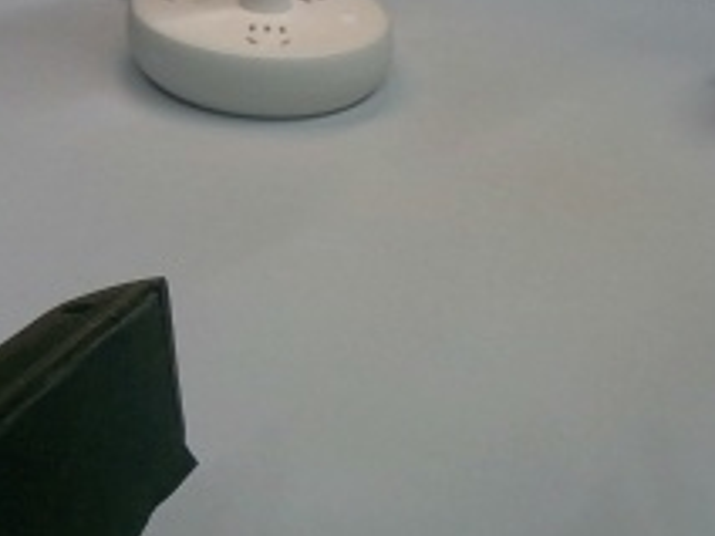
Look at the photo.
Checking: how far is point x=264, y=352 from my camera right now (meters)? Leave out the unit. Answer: 0.217
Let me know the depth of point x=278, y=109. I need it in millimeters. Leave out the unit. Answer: 319
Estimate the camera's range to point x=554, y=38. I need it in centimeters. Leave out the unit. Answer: 43.3
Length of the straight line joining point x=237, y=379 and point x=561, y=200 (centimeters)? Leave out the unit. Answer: 15.4
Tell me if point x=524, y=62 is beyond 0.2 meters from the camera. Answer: yes
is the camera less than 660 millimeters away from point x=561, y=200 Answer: yes
